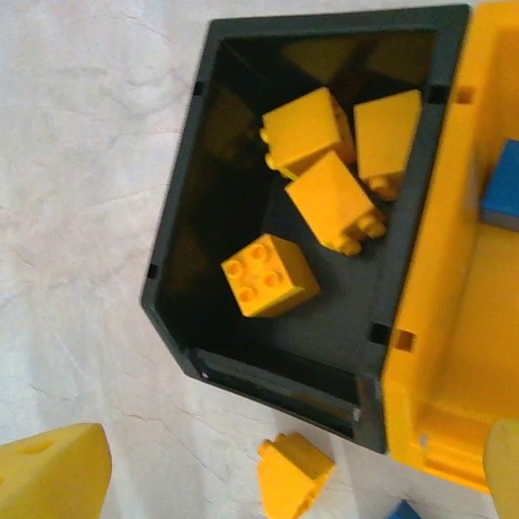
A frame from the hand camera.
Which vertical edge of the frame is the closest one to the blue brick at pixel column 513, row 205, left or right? right
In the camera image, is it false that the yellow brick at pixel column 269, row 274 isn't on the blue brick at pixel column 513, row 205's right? no
